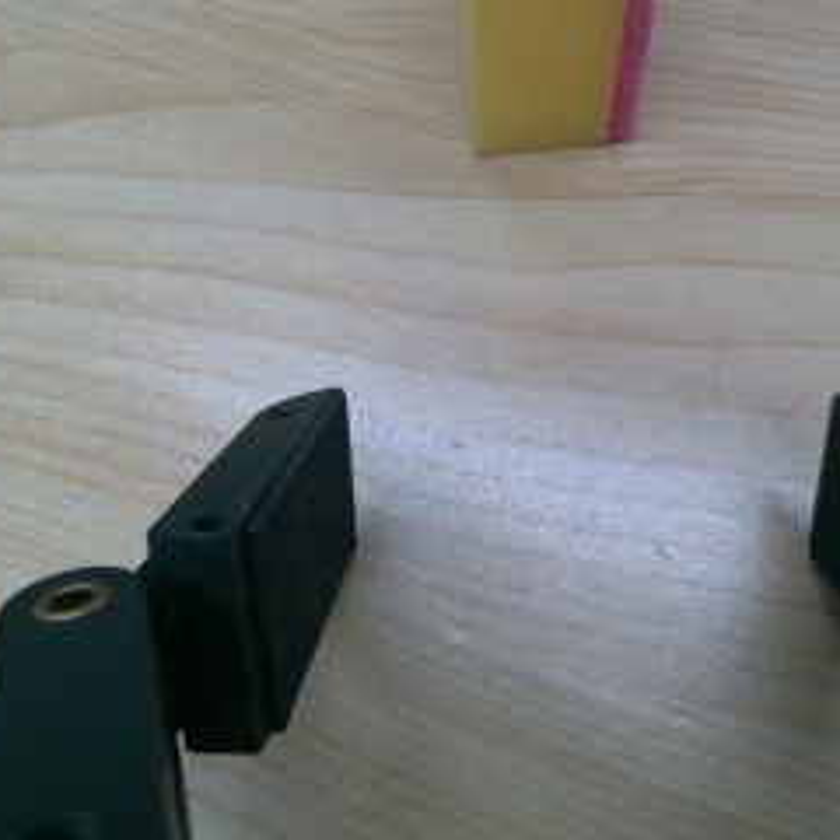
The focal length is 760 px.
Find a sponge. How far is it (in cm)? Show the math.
Pixel: (554, 71)
Endpoints: (467, 78), (638, 78)
Size in pixels = 638 - 467 = 171 px
Physical size ≈ 3.0 cm
Distance from the camera = focal length * physical size / size in pixels = 760 * 3.0 / 171 = 13.3 cm
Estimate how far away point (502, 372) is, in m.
0.121
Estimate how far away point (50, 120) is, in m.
0.147
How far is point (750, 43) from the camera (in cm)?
16.1
